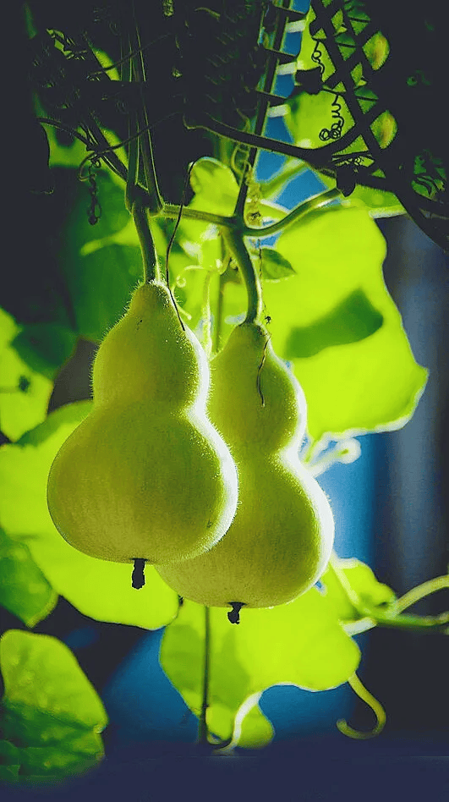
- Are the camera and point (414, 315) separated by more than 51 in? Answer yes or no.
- no
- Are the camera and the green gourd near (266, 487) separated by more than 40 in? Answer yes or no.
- no
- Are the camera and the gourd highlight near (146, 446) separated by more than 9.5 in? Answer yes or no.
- yes
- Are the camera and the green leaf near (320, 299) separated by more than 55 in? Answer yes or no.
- no
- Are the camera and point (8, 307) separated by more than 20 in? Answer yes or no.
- yes
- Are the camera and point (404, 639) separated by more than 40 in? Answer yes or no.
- no
